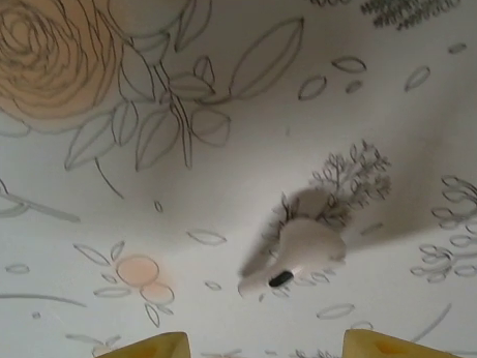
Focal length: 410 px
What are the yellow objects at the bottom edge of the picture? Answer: They appear to be the tips of the gripper's fingers.
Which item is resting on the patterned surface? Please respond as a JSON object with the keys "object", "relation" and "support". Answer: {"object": "earbud", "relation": "on", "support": "floral-patterned surface"}
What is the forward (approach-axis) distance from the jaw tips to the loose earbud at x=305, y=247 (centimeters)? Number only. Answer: 1.0
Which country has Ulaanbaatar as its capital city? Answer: Ulaanbaatar is the capital city of Mongolia.
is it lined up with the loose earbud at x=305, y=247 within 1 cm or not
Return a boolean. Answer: false
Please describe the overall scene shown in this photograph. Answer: A single pale wireless earbud lies on a light surface decorated with outlined leaves, sprigs and peach-coloured flowers. Two yellow gripper tips are visible at the bottom edge of the picture. The image is somewhat dim, with soft shadows across the surface.
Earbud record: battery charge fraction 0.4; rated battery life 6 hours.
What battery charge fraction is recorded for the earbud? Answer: The recorded battery charge fraction is 0.4.
